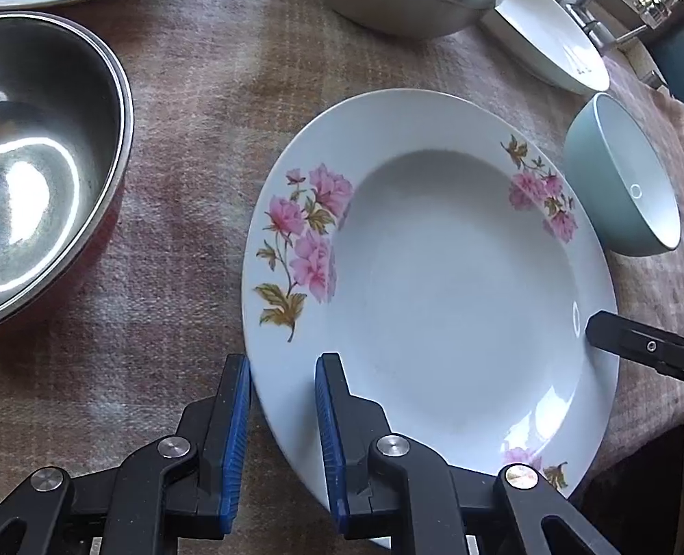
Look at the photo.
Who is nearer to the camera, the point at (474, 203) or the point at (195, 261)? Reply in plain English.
That's the point at (195, 261).
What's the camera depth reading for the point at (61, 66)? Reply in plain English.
The camera is 102 mm from the point at (61, 66).
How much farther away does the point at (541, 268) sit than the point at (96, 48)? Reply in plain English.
Around 108 mm, I think.
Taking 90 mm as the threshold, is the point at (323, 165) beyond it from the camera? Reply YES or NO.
YES
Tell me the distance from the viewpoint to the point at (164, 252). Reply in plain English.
About 144 mm from the camera.
